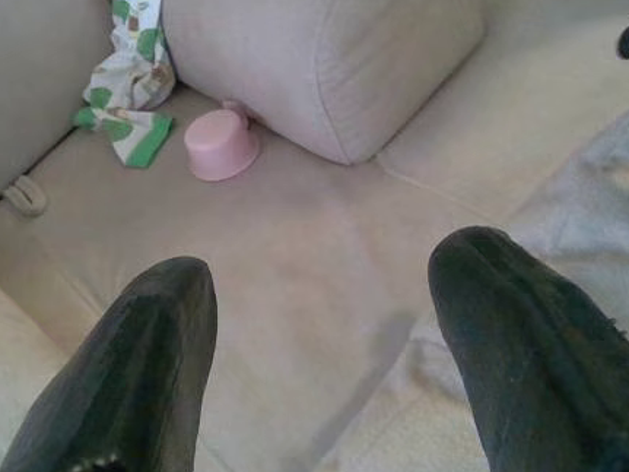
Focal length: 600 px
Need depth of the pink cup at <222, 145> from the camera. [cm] 60.3 centimetres
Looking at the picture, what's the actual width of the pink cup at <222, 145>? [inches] 2.7 inches
